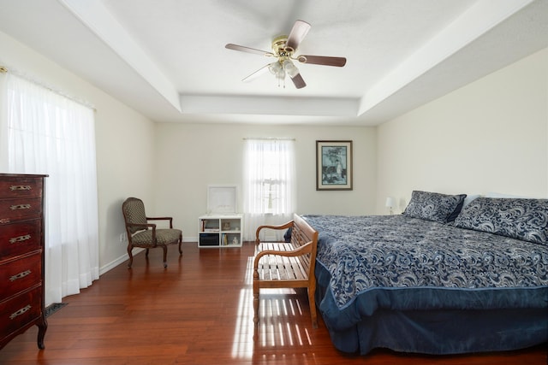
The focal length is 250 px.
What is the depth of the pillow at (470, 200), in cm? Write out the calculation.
Edges: (462, 207), (480, 195)
Actual span ≈ 24.8 cm
Apparent span = sqrt((480 - 462)^2 + (207 - 195)^2) = 22 px
Distance from the camera = focal length * actual span / apparent span = 250 * 24.8 / 22 = 281.8 cm
